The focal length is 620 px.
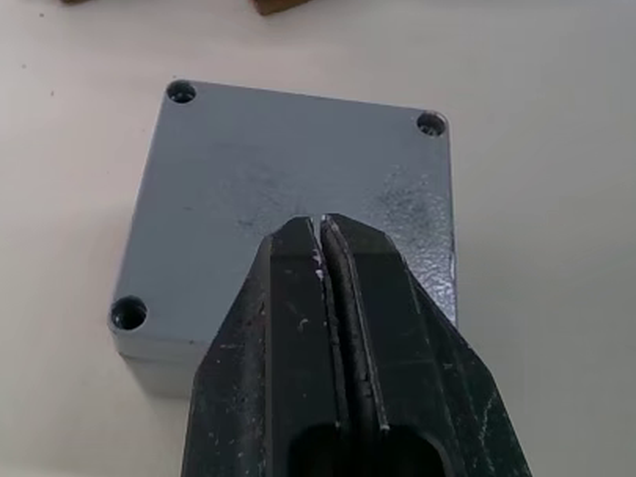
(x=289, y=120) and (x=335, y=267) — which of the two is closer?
(x=335, y=267)

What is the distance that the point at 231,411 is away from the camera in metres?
0.06

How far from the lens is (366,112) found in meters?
0.17

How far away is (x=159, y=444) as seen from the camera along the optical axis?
170 millimetres

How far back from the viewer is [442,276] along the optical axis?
0.14m

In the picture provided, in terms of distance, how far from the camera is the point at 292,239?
8.2cm

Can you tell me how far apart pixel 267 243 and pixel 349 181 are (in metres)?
0.07

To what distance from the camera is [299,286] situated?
0.238ft

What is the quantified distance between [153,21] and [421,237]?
15.3 cm

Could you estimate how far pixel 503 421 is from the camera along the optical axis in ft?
0.21

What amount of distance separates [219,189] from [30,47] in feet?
0.43

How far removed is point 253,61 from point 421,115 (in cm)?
9.4

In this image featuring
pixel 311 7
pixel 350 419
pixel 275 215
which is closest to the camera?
pixel 350 419

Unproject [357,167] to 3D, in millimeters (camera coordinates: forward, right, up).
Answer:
(156, 9, 18)

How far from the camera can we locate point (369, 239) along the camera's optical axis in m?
0.08

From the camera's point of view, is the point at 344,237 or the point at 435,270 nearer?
the point at 344,237

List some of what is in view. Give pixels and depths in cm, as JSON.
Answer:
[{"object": "lid", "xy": [289, 181], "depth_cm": 14.8}]

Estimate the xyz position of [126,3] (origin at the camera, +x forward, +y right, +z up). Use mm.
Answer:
(240, -78, 96)
